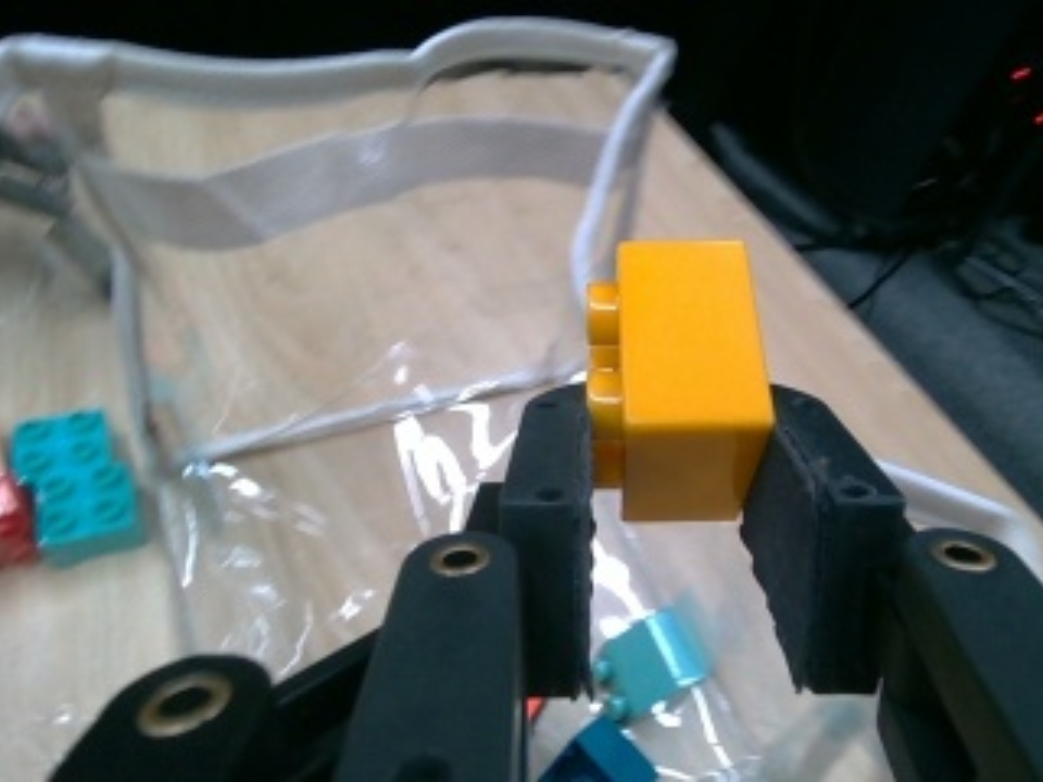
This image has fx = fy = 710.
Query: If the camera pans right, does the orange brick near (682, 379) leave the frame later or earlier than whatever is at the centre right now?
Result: Later
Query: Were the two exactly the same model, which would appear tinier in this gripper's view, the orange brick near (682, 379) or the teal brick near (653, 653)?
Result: The teal brick
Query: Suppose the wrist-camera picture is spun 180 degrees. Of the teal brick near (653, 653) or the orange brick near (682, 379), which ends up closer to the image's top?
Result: The teal brick
